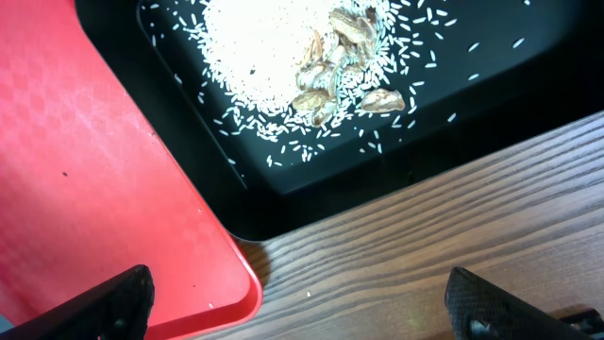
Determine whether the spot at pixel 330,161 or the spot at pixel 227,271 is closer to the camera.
the spot at pixel 330,161
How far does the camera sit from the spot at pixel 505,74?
18.7 cm
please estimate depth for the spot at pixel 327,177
22.9 cm
